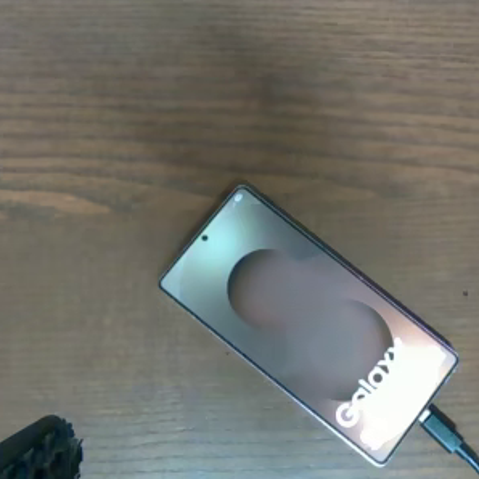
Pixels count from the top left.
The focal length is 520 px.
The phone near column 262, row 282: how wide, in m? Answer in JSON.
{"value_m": 0.08}

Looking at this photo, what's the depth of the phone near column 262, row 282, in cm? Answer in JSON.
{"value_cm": 29}

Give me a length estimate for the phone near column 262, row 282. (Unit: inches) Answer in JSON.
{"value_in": 6}

